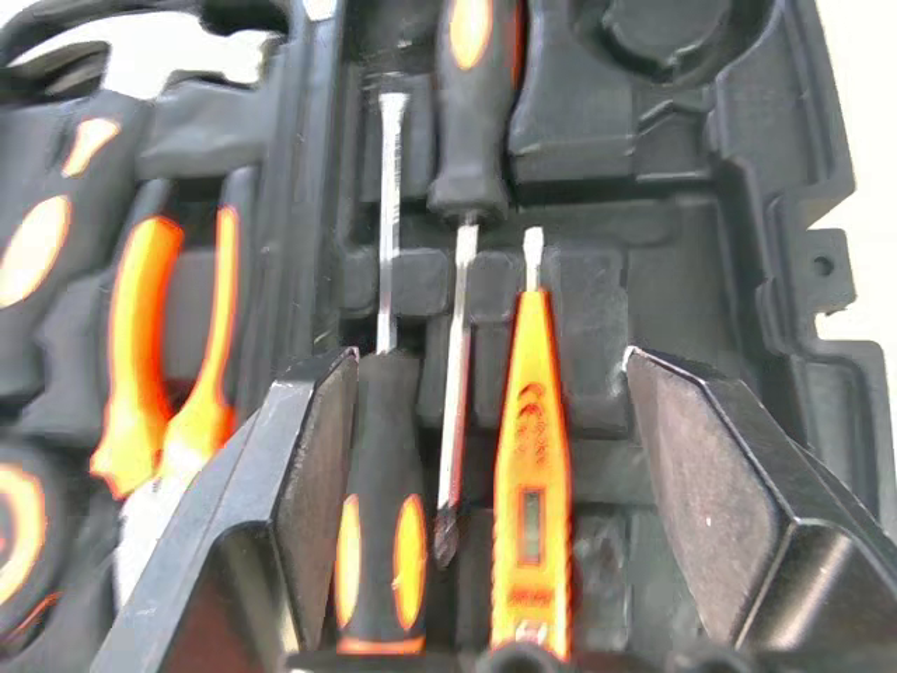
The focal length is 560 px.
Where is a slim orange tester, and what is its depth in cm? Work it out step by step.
Pixel: (527, 476)
Endpoints: (498, 445), (568, 445)
Apparent size = 568 - 498 = 70 px
Real size ≈ 1.8 cm
Distance from the camera = focal length · real size / apparent size = 560 · 1.8 / 70 = 14.4 cm
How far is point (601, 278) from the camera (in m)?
0.148
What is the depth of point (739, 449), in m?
0.074
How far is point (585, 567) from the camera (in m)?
0.135
